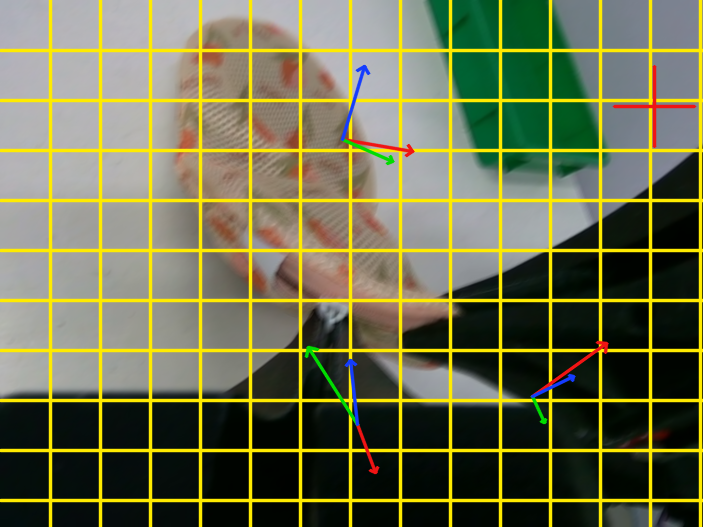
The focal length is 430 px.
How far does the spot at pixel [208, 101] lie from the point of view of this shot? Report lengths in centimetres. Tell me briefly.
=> I'd say 23.3 cm.
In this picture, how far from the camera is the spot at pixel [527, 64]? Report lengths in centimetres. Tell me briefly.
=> I'd estimate 67.5 cm.
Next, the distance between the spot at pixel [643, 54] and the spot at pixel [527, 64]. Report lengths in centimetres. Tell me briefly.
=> Best guess: 15.5 cm.
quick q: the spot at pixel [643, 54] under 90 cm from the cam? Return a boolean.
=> True
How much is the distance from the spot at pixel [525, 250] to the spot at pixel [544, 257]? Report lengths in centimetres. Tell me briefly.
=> Estimated: 40.1 cm.
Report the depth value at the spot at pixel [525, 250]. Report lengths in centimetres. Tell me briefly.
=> The depth is 52.1 cm.
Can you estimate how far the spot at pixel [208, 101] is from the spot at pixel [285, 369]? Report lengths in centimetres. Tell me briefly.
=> The distance is about 19.1 cm.
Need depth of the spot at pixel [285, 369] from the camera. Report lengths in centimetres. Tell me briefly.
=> The spot at pixel [285, 369] sits about 9.2 cm away.
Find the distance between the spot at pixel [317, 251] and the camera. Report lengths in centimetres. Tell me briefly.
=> The depth is 13.7 cm.
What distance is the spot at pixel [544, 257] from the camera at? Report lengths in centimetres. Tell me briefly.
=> The camera is 14.8 cm from the spot at pixel [544, 257].
